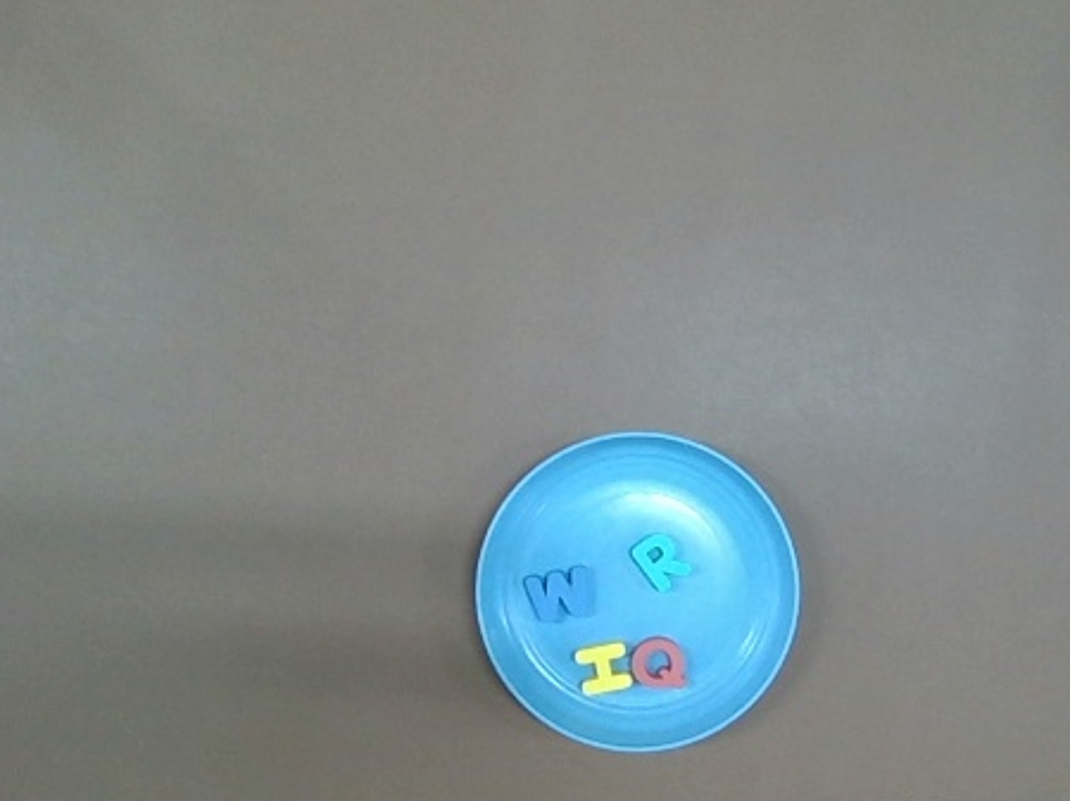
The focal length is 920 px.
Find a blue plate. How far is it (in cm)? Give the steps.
Pixel: (640, 578)
Edge pixels: (476, 591), (797, 591)
Size in the image = 797 − 476 = 321 px
Actual size ≈ 19.7 cm
Depth = focal length × actual size / size in the image = 920 × 19.7 / 321 = 56.5 cm
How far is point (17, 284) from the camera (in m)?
0.564
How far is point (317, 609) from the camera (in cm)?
58.0
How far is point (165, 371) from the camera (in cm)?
57.0
